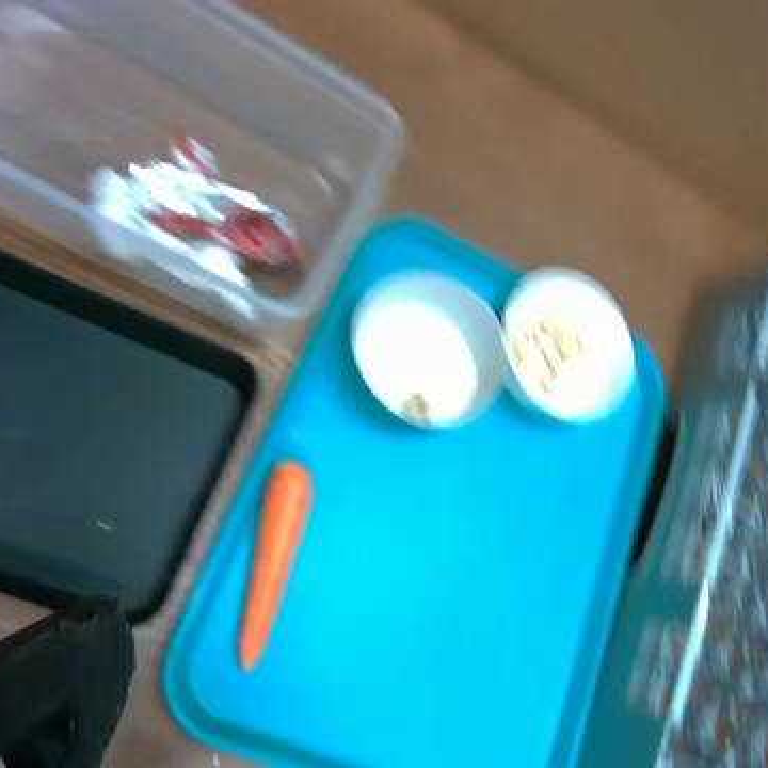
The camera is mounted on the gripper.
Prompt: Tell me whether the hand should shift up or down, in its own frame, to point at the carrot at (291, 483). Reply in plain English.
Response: The gripper should go down.

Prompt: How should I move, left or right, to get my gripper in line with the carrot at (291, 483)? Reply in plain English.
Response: Going by the photo, left.

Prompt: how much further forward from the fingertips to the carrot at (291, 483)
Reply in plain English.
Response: About 325 millimetres, forward only.

